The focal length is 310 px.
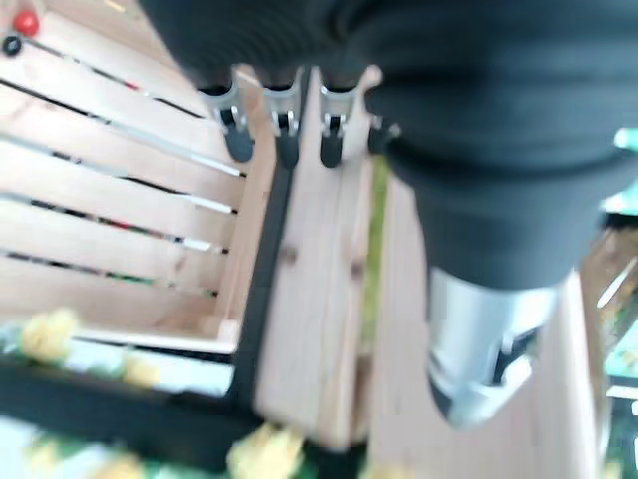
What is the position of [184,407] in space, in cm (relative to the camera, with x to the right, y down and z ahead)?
(-4.7, 5.1, 10.5)

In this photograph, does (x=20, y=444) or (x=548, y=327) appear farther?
(x=20, y=444)

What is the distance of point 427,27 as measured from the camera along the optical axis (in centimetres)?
4.4

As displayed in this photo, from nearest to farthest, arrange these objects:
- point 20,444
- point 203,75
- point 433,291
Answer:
point 433,291 → point 203,75 → point 20,444

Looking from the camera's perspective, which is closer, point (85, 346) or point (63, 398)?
point (63, 398)

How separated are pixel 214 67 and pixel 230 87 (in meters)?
0.042

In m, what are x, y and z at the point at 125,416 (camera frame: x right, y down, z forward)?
(-0.068, 0.054, 0.106)

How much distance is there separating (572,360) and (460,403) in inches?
2.32

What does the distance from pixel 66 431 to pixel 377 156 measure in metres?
0.155

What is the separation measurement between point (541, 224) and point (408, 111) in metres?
0.029

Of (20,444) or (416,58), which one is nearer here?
(416,58)

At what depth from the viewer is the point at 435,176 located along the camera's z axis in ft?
0.173

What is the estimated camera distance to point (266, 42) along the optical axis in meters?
0.072

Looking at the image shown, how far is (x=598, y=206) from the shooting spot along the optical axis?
0.055 meters

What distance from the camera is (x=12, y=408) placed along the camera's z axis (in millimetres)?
113

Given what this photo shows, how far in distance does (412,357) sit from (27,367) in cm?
14.7

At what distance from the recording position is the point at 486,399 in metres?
0.075

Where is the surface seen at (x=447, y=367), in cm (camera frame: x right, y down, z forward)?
(3.0, 2.7, 7.6)

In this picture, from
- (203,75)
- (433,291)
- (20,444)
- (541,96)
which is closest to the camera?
(541,96)

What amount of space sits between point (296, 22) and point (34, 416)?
0.152m

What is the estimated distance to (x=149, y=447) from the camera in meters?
0.102

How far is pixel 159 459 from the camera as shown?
10.1 centimetres

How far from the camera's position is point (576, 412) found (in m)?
0.101
